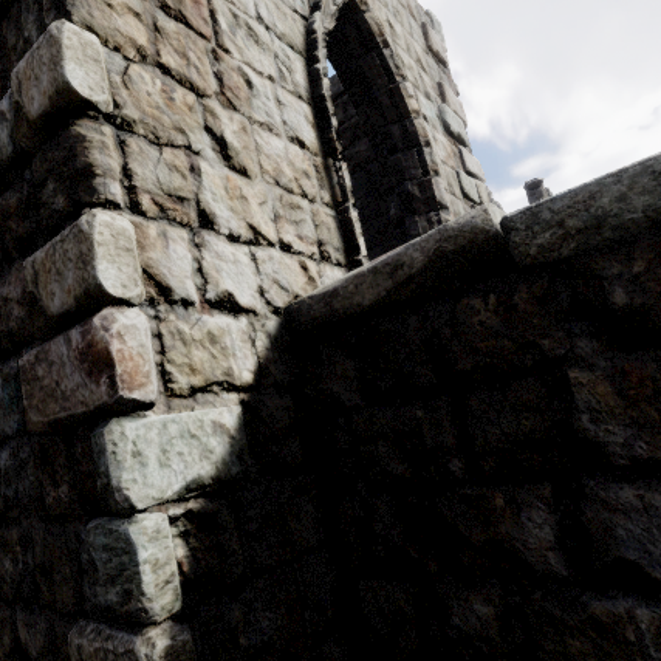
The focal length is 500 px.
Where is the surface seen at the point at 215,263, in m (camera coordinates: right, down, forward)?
(-0.58, -0.33, 2.46)

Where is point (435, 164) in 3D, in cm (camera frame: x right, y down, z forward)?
(109, -175, 544)

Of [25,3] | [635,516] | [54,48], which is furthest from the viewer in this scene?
[25,3]

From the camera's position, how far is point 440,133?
6191 millimetres

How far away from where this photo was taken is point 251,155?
9.66 ft

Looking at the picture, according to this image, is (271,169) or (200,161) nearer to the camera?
(200,161)

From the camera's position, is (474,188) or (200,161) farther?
(474,188)

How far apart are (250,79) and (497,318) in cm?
219

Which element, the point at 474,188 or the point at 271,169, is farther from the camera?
the point at 474,188

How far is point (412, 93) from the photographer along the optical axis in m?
5.40

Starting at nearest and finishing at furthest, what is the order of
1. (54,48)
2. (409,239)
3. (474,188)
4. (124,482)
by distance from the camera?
1. (124,482)
2. (54,48)
3. (409,239)
4. (474,188)

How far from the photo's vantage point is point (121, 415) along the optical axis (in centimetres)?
186

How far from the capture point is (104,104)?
2.11 metres

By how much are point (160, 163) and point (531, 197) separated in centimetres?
1507

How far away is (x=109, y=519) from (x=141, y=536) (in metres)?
0.20

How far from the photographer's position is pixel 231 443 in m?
2.20

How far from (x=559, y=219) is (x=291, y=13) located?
2966 mm

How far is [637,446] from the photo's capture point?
6.12ft

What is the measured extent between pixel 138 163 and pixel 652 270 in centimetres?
212

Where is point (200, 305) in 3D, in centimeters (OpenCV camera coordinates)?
(-62, -11, 229)

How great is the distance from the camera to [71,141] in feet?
6.70

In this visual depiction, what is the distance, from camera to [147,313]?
2042 millimetres

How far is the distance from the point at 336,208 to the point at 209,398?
1.94 meters
